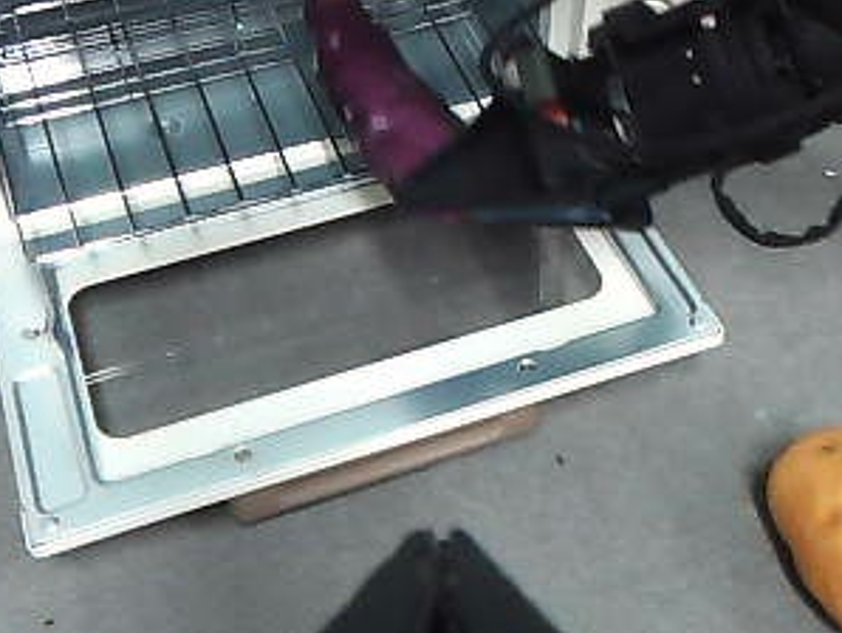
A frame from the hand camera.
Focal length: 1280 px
[request] Along the camera axes (x right, y down, z forward), how far is the eggplant from the camera in each direction? Give signed values in centimeters.
[reply] [-1.9, -8.6, 54.9]
